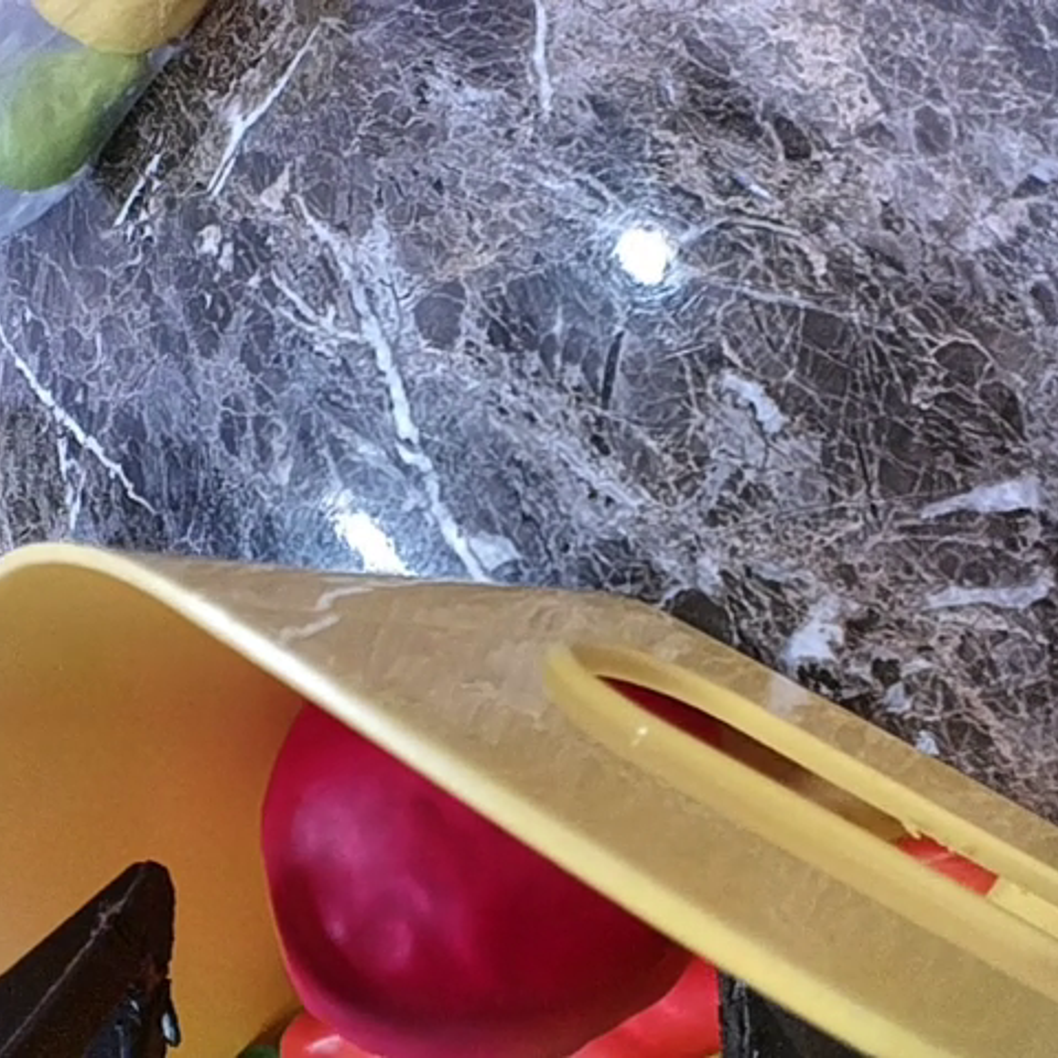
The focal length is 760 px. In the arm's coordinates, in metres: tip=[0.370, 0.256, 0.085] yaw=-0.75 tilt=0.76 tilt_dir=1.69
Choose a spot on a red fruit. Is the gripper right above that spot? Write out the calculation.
Red fruit: at (435, 942)
Where the gripper would land: (445, 913)
Gap right in the image: about 0.006 m
Gap up in the image: about 0.002 m
Image right, in the arm's axes = (cos(yaw), sin(yaw)) = (cos(-0.75), sin(-0.75)) = (0.732, -0.682)
Image up, in the arm's axes = (-sin(yaw), cos(yaw)) = (0.682, 0.732)
Move = gap right * image right + gap up * image up = 0.006 * (0.732, -0.682) + 0.002 * (0.682, 0.732) = (0.006, -0.003) m
Goal = tip + move = (0.370, 0.256) + (0.006, -0.003) = (0.376, 0.253) m
Length of the move = sqrt(0.006^2 + (-0.003)^2) = 0.007 m
Lined up (within 0.02 m)? 0.007 < 0.02, so yes
